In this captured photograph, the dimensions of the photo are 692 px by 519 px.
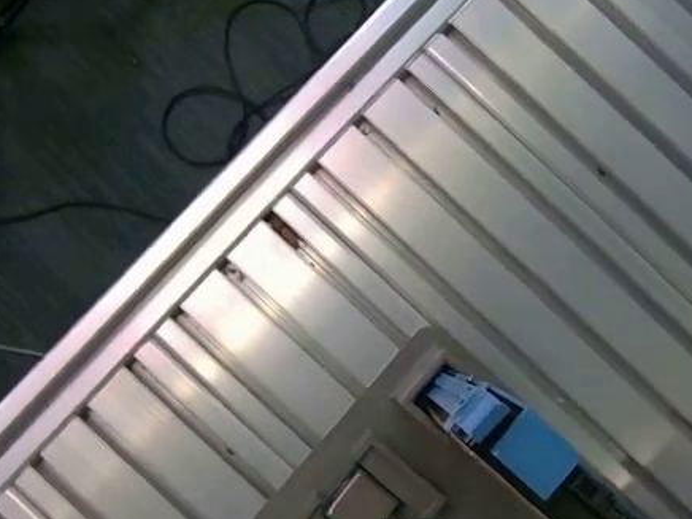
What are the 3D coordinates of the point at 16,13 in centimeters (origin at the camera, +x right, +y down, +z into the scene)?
(-63.1, -47.0, 125.9)

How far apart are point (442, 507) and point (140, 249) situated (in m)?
0.993

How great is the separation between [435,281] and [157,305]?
6.58 inches

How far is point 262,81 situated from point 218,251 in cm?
95.5

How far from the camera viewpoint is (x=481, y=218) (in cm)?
38.4

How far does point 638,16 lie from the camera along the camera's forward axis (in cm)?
39.8

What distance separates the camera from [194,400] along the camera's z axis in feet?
1.226

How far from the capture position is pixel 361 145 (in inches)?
15.32

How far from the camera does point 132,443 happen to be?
0.371 m

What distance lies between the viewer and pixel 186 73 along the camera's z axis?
4.170 ft

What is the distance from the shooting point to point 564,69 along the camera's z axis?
0.395 m

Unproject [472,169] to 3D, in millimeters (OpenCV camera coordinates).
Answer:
(77, -55, 388)

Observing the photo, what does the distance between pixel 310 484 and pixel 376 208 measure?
168mm

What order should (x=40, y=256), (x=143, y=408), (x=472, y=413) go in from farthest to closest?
(x=40, y=256) → (x=143, y=408) → (x=472, y=413)

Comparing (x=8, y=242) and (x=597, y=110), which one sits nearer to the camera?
(x=597, y=110)

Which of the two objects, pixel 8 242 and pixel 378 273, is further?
pixel 8 242

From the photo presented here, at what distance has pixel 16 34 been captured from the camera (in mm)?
1276

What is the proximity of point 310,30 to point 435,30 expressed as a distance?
947 millimetres

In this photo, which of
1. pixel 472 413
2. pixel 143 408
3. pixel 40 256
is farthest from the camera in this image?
pixel 40 256

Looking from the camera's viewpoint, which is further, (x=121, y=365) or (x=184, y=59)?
(x=184, y=59)

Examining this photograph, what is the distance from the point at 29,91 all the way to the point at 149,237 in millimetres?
372

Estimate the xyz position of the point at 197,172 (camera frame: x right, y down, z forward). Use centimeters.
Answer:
(-28.6, -16.7, 124.7)

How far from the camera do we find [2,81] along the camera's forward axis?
126.6 centimetres
